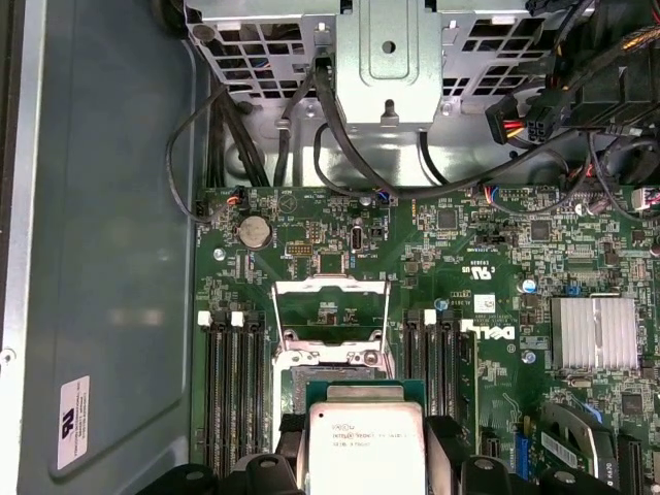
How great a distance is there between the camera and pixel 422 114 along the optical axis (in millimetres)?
183

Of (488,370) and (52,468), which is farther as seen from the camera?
(488,370)

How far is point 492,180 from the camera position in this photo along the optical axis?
10.55 inches

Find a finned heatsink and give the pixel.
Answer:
(595, 332)

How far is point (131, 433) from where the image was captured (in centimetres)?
19.2

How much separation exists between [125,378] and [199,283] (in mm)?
87

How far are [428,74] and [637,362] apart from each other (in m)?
0.215

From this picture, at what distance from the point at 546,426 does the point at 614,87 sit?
0.175 m

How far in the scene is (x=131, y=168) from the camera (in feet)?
0.628

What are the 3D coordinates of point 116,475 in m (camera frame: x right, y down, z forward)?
(-0.095, 0.099, 0.180)

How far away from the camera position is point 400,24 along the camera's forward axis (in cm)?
18.6

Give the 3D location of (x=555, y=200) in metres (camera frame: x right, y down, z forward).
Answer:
(0.143, -0.033, 0.257)

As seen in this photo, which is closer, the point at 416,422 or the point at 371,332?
the point at 416,422

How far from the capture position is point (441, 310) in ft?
0.806

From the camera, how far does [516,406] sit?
24.9cm

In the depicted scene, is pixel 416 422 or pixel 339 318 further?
pixel 339 318

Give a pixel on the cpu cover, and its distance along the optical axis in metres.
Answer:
[330, 305], 0.259 metres

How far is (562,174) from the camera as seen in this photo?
254 millimetres

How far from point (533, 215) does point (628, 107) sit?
79mm
